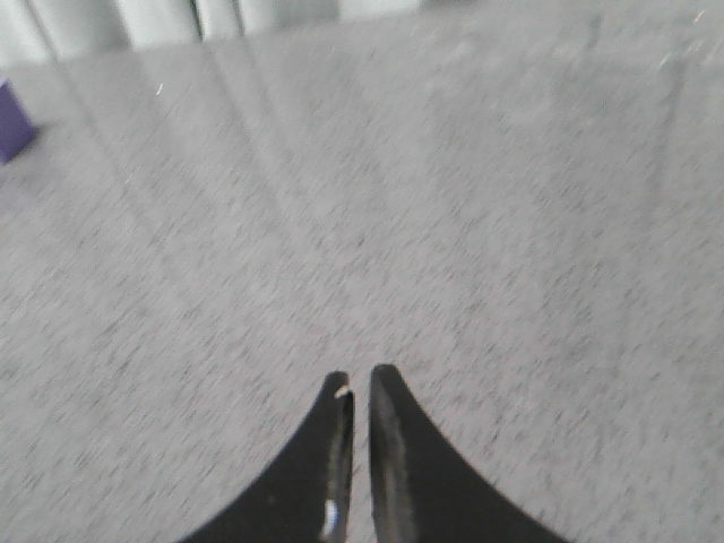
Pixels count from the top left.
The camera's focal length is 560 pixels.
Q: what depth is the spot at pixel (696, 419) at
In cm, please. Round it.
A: 24 cm.
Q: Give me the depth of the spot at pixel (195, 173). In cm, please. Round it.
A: 48 cm.
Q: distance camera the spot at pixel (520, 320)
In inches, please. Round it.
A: 12 in.
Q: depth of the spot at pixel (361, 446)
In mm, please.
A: 102 mm.
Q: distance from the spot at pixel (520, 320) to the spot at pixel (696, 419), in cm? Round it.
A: 9 cm.
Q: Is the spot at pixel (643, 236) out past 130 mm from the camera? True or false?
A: True.
